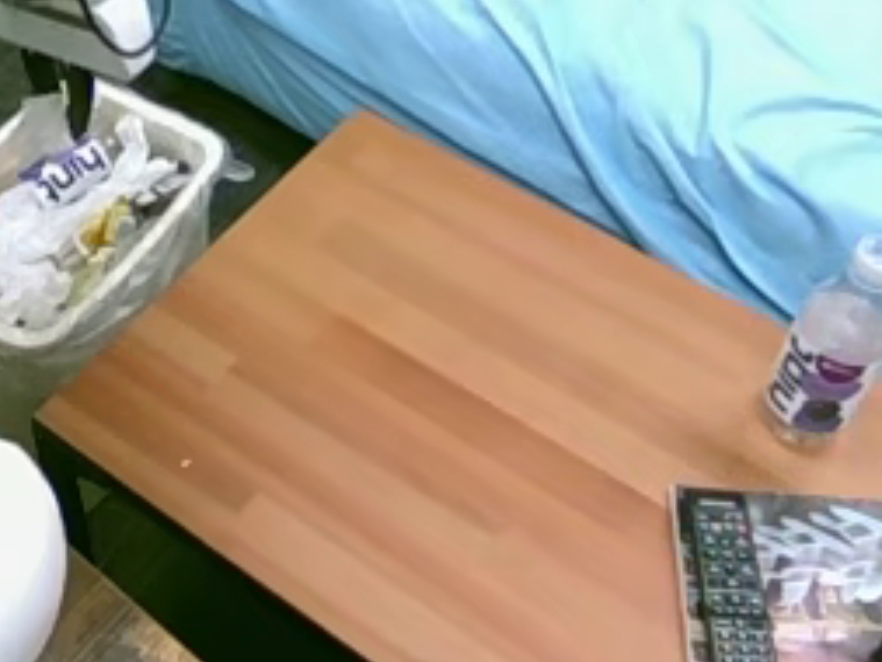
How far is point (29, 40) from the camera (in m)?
1.171
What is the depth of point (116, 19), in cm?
109.0
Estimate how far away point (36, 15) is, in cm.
114.6
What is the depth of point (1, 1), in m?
1.167
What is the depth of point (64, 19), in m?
1.130
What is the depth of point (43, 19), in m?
1.143
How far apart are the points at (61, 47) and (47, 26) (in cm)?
2.1
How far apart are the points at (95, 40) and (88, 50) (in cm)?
1.7
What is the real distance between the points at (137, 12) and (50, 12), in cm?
8.1
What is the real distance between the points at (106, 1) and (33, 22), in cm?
9.5
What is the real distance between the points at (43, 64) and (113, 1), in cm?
13.0
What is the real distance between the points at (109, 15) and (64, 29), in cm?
6.5
